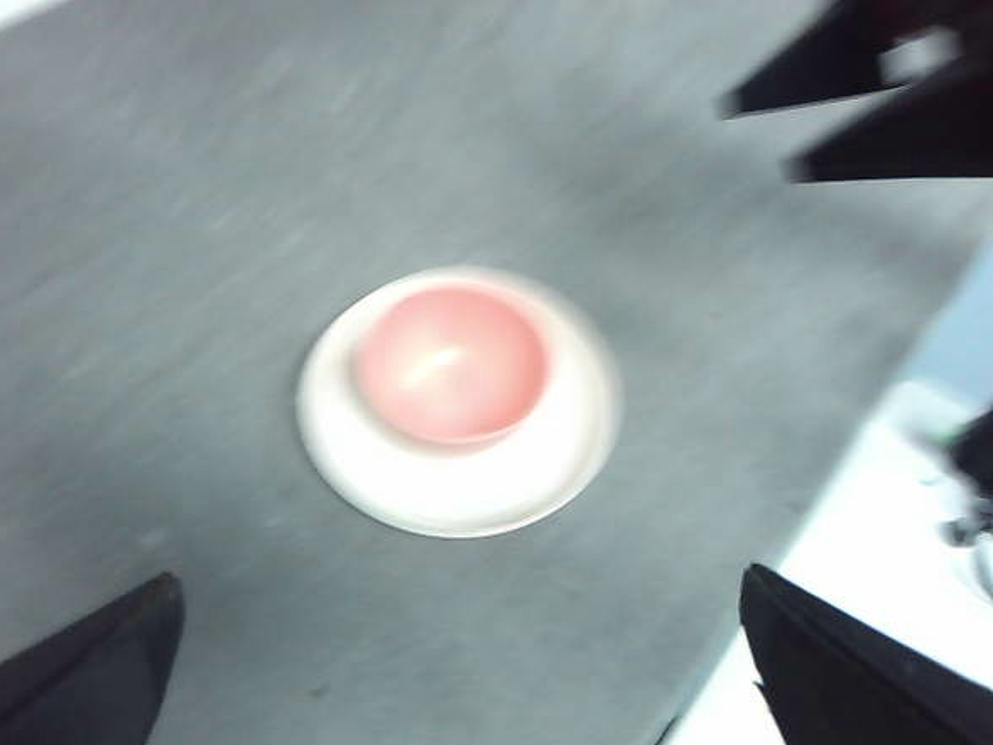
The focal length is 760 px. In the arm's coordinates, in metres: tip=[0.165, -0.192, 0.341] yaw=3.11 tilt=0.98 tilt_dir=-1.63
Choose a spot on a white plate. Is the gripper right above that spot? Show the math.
White plate: pixel (421, 489)
Where the gripper would land: below the image
Error right in the image: about -0.016 m
Error up in the image: about 0.190 m
Image right, in the arm's axes = (cos(yaw), sin(yaw)) = (cos(3.11), sin(3.11)) = (-1.000, 0.032)
Image up, in the arm's axes = (-sin(yaw), cos(yaw)) = (-0.032, -1.000)
Move = error right * image right + error up * image up = -0.016 * (-1.000, 0.032) + 0.190 * (-0.032, -1.000) = (0.010, -0.191) m
New position = tip + move = (0.165, -0.192) + (0.010, -0.191) = (0.175, -0.383) m
Length of the move = sqrt(0.010^2 + (-0.191)^2) = 0.191 m
Lined up (within 0.02 m)? 0.191 >= 0.02, so no
